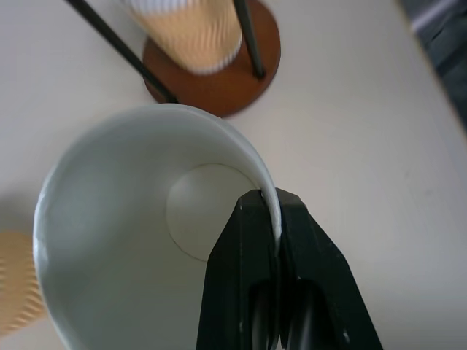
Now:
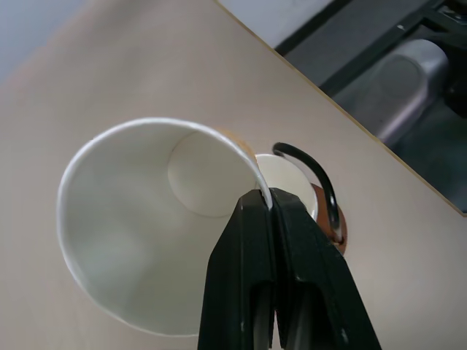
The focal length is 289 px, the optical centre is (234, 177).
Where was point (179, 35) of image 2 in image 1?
out of view
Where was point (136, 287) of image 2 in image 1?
out of view
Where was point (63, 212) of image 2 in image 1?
moved
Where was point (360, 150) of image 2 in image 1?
out of view
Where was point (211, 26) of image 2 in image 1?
out of view
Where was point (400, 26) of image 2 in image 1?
out of view
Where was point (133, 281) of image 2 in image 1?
out of view
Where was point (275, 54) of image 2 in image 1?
out of view
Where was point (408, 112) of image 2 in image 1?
[431, 16]
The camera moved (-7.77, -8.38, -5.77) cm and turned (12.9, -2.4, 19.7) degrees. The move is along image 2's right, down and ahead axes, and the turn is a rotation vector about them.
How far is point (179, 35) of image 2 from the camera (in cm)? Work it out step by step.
In image 1: out of view, so can't triangulate
Depth ≈ 40.8 cm
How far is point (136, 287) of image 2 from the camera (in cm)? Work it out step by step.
In image 1: out of view, so can't triangulate
Depth ≈ 10.1 cm
